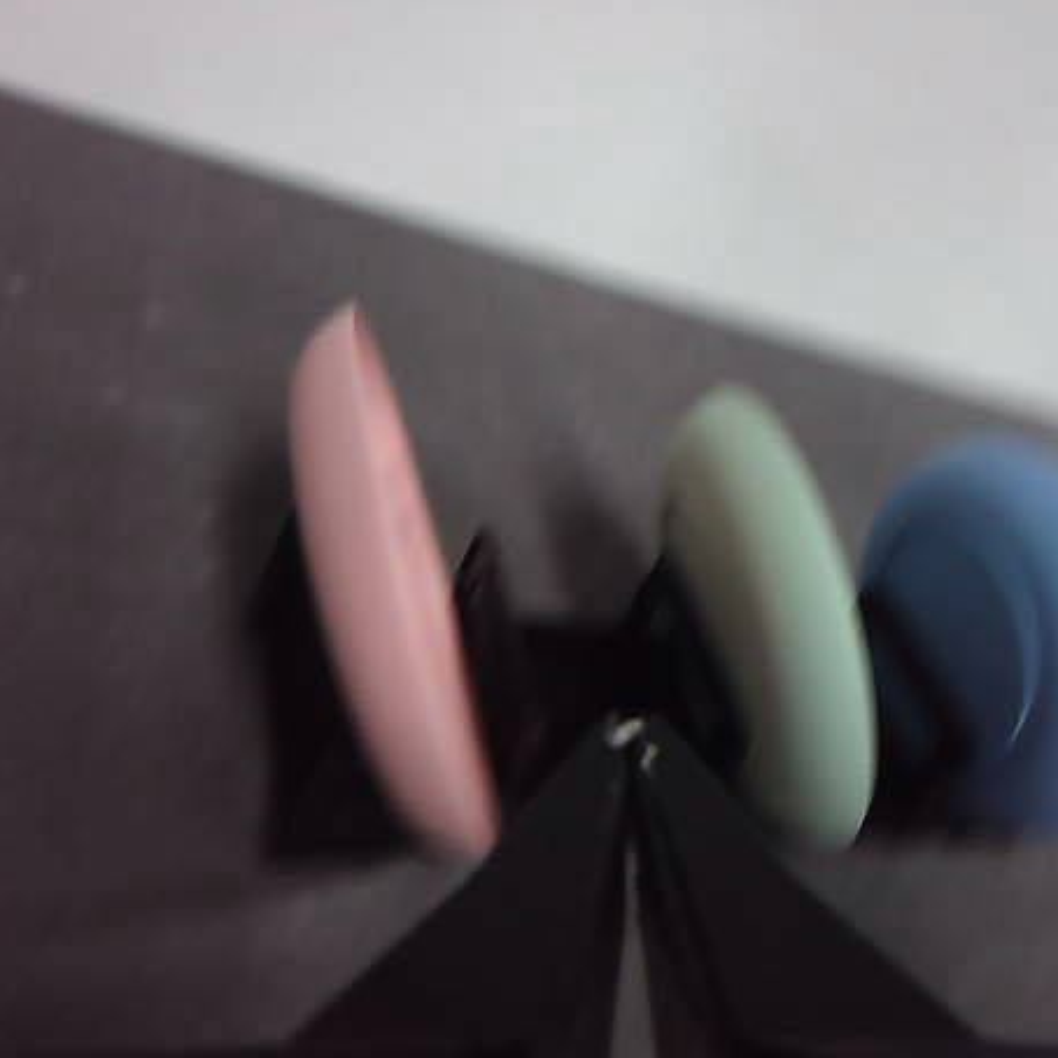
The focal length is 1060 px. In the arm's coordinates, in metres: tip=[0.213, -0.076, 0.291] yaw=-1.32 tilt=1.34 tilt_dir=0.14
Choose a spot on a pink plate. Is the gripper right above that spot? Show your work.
Pink plate: pixel (392, 595)
Where the gripper would land: below the image
Gap right in the image ≈ -0.020 m
Gap up in the image ≈ 0.136 m
Image right, in the arm's axes = (cos(yaw), sin(yaw)) = (cos(-1.32), sin(-1.32)) = (0.248, -0.969)
Image up, in the arm's axes = (-sin(yaw), cos(yaw)) = (0.969, 0.248)
Move = gap right · image right + gap up · image up = -0.020 · (0.248, -0.969) + 0.136 · (0.969, 0.248) = (0.127, 0.053) m
Target = tip + move = (0.213, -0.076) + (0.127, 0.053) = (0.340, -0.023) m
Length of the move = √(0.127² + 0.053²) = 0.138 m
Lined up (within 0.02 m)? 0.138 ≥ 0.02, so no
